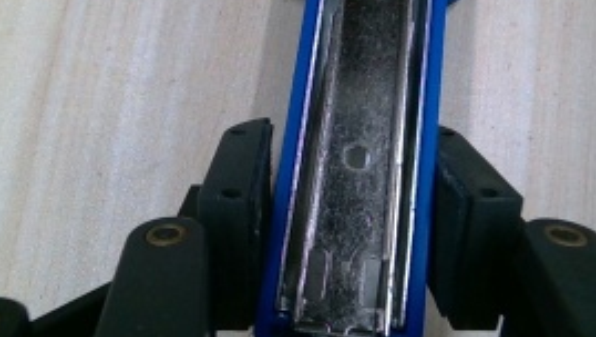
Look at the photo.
Query: Roughly how far is point (266,56) from the bare metal channel at (357,129) in the actual scene in centimeters? Digits only.
Result: 4.4
Query: how far past point (528,291) is point (535,60), depth-wise
Answer in centimeters. Digits only.
Result: 5.3
